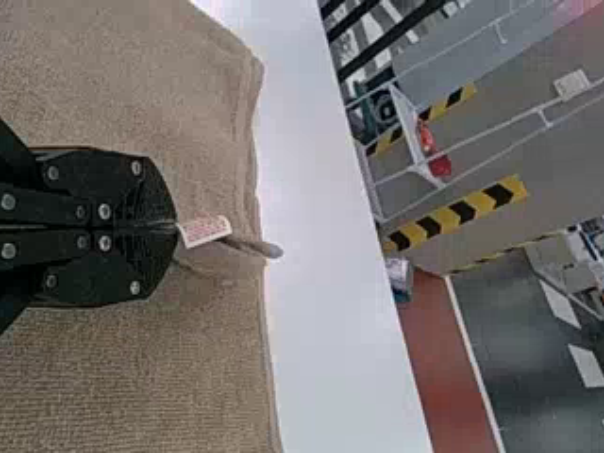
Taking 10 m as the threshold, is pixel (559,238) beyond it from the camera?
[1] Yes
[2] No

[2] No

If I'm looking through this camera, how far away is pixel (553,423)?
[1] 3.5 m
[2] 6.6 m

[1] 3.5 m

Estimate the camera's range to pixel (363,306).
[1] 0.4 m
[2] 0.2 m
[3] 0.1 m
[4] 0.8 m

[1] 0.4 m

